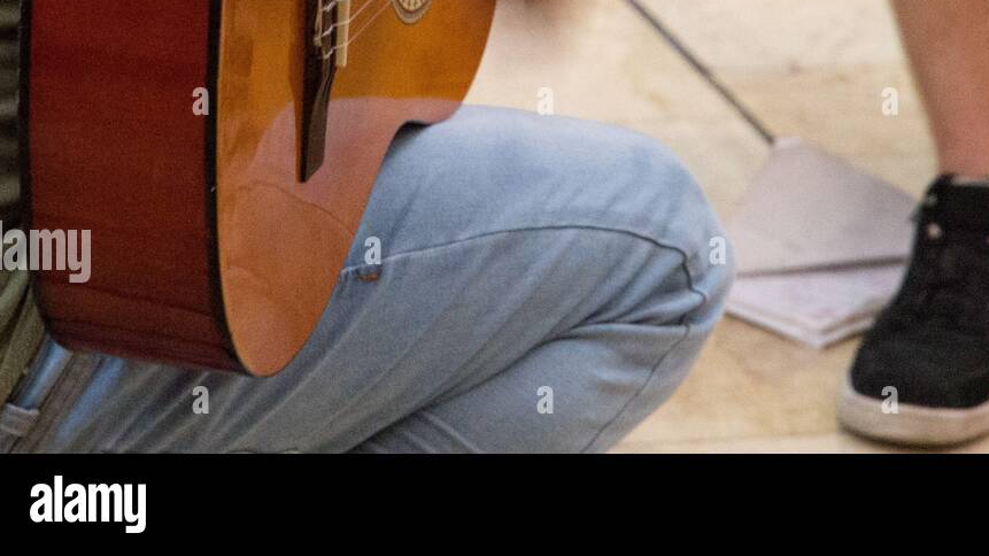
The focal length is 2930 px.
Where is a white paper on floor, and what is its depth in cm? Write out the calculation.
Location: (817, 246)
Edges: (795, 340), (837, 157)
Size in the image = sqrt((837 - 795)**2 + (340 - 157)**2) = 188 px
Physical size ~ 17.7 cm
Distance = focal length * physical size / size in the image = 2930 * 17.7 / 188 = 275.9 cm
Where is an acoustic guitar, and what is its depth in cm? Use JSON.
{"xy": [265, 4], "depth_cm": 183.1}
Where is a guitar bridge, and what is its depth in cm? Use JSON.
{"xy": [324, 15], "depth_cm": 190.1}
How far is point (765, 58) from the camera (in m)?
3.24
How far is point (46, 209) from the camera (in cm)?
180.2
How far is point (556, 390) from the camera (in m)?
2.10
